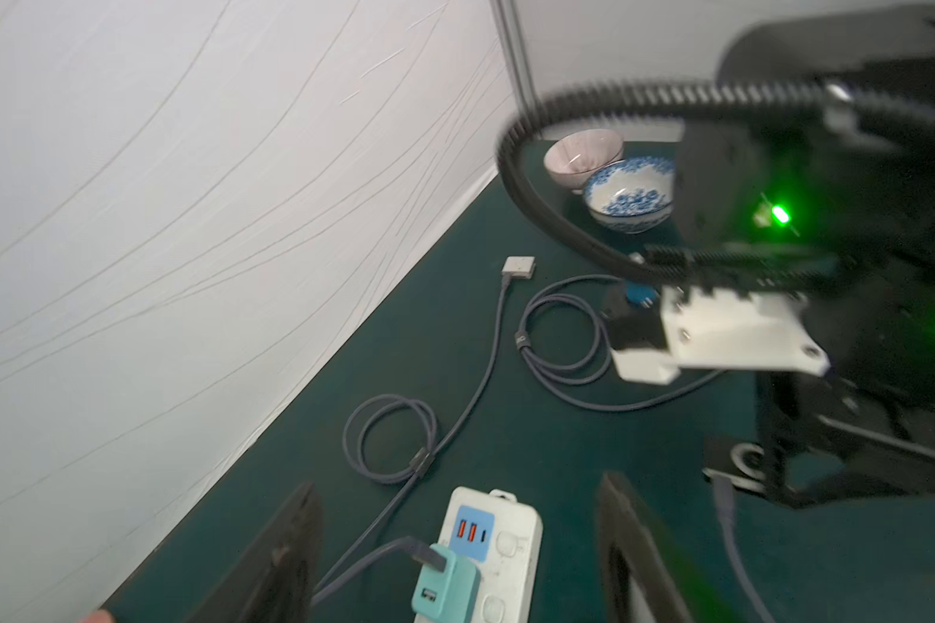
Prompt: Could you tell me the side and height adjustment to line the gripper up with the white power strip @ column 493, row 529? (Unit: mm) Roughly is fine.
Response: Right: 42 mm and down: 230 mm.

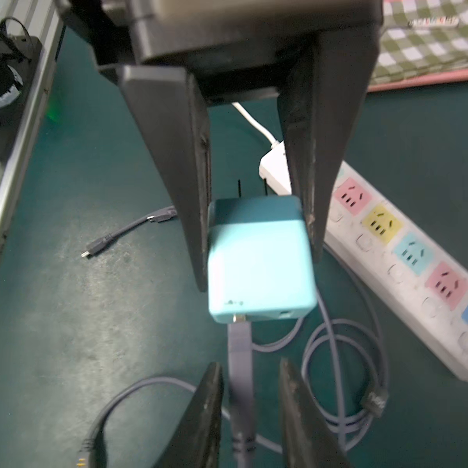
Prompt: Could you tell me the side and height adjustment to line the gripper up with the teal charger @ column 262, row 280? (Unit: mm) Roughly is fine.
Response: Right: 5 mm and up: 32 mm.

